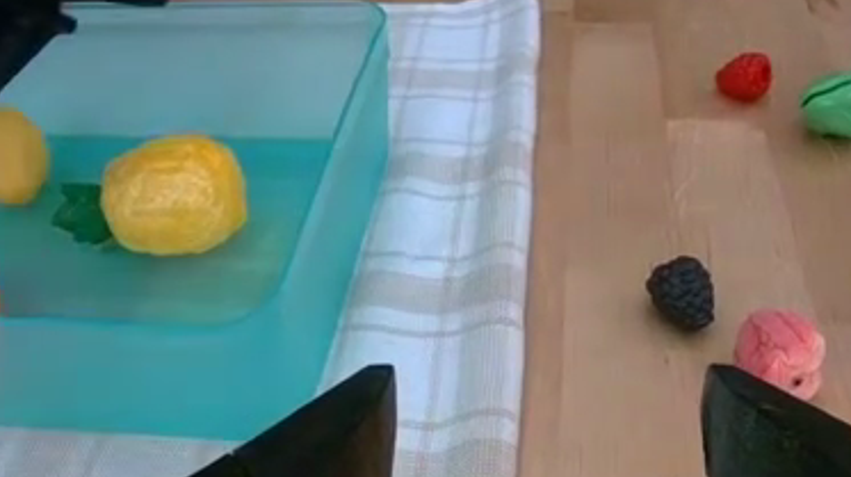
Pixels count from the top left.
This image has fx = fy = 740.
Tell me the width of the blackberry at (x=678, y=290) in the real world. 2.2 cm
